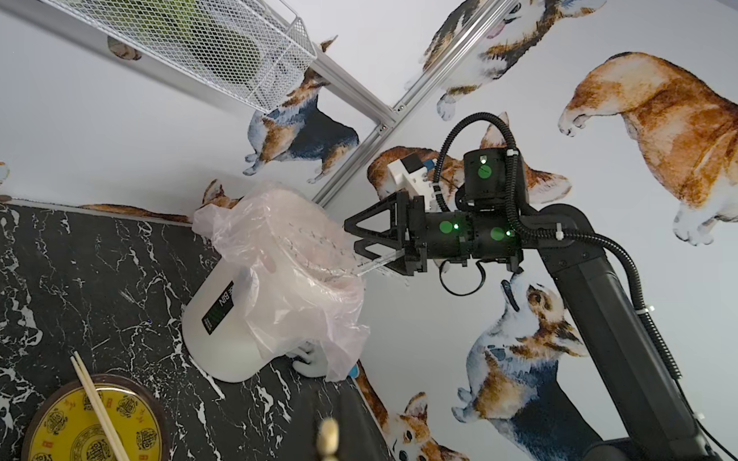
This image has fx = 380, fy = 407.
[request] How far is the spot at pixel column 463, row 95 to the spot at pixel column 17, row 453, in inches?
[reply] 35.7 inches
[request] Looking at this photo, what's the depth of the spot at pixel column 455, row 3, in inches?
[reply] 30.8 inches
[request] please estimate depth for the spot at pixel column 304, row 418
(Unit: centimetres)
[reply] 8.4 centimetres
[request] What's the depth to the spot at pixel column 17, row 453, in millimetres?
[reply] 351 millimetres
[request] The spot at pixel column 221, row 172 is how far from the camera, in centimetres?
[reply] 74.7 centimetres
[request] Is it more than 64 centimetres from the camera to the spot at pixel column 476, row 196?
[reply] Nope
